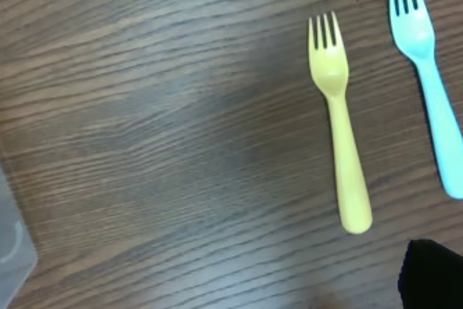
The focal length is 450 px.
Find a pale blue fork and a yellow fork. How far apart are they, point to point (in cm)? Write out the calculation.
Pale blue fork: at (411, 18), depth ≈ 29.8 cm
Yellow fork: at (327, 56), depth ≈ 30.9 cm
Gap across the image ≈ 5.8 cm
Depth gap = 30.9 - 29.8 = 1.1 cm
Straight-line distance = sqrt(gap across the image^2 + depth gap^2) = sqrt(5.8^2 + 1.1^2) = 5.9 cm
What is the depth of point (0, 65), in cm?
34.7
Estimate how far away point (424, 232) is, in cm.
32.7
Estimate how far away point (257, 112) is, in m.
0.329
